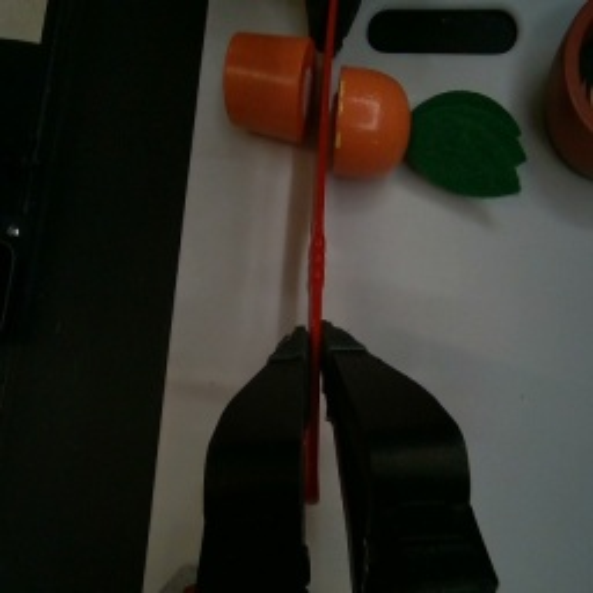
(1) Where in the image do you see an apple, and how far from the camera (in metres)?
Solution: This image doesn't seem to have an apple in it.
(2) Tell me if the spot at pixel x=105, y=235 is beyond 0.09 m from the camera.
Solution: yes
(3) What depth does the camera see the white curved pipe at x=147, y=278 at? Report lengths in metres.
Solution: I can't tell, because I don't see any white curved pipe.
(4) Is a white cutting board in the frame?
Solution: yes
(5) Estimate how far from the lens the spot at pixel x=441, y=371 is. Report lengths in metres.
Solution: From the viewpoint of this photo, the spot at pixel x=441, y=371 is 0.176 m away.
